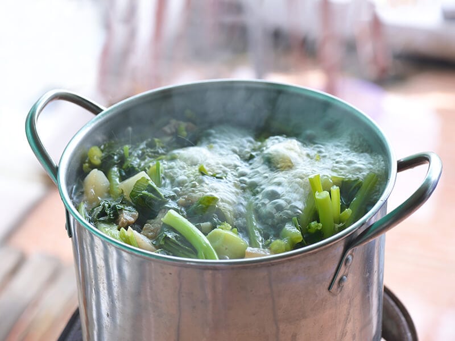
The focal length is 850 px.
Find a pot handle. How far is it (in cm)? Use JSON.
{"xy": [394, 213], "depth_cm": 64.2}
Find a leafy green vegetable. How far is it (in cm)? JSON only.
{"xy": [190, 235], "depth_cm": 67.4}
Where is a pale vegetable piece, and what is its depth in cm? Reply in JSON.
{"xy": [227, 244], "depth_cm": 67.4}
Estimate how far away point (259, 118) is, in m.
0.863
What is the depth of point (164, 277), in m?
0.630
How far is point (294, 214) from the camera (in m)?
0.722
